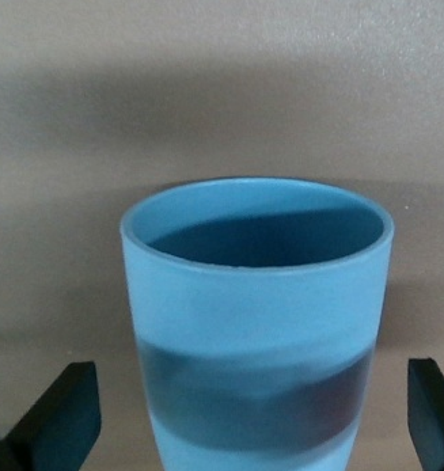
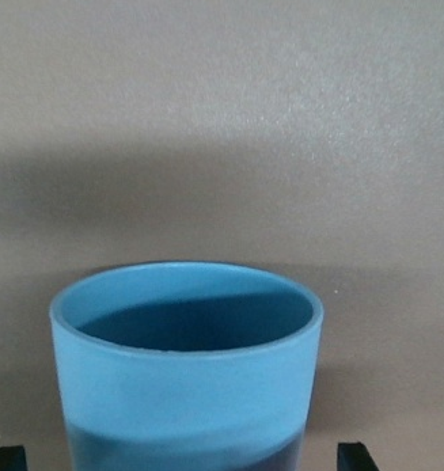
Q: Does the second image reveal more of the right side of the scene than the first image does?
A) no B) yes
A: B
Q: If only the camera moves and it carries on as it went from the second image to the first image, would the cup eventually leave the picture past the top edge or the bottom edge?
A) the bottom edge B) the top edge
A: B
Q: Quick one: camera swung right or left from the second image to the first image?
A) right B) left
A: B
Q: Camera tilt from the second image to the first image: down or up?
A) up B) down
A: B
